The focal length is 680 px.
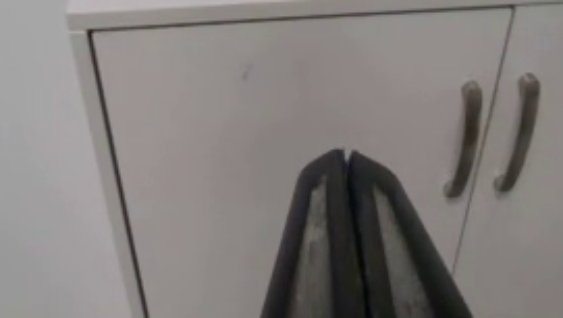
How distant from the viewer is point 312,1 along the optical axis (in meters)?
0.349

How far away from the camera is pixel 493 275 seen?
1.663 feet

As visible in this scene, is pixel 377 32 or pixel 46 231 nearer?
pixel 377 32

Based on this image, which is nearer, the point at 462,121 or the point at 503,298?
the point at 462,121

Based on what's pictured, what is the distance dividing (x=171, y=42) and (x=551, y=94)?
0.227 meters

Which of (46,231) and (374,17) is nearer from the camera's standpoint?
(374,17)

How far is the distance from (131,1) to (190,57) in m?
0.039

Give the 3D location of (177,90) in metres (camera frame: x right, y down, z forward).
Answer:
(-0.055, -0.036, 0.364)

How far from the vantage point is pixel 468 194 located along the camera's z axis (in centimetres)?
45.1

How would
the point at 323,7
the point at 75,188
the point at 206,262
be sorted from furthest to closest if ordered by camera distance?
the point at 75,188 > the point at 206,262 > the point at 323,7

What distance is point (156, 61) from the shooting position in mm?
352

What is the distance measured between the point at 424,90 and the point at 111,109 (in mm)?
175

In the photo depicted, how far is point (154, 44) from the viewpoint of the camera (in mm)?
347

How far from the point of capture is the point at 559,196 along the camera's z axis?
465mm

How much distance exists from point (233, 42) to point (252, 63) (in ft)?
0.053

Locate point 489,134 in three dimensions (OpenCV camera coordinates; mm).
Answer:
(129, -15, 422)

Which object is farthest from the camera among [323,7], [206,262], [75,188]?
[75,188]

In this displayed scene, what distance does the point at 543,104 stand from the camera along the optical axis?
1.361 feet

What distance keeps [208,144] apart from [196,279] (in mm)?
111

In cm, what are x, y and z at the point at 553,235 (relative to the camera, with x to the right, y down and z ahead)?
(19.8, 5.6, 48.9)

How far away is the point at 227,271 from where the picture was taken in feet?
1.487

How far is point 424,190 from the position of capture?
0.441 metres

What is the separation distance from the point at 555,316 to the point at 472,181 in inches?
7.39
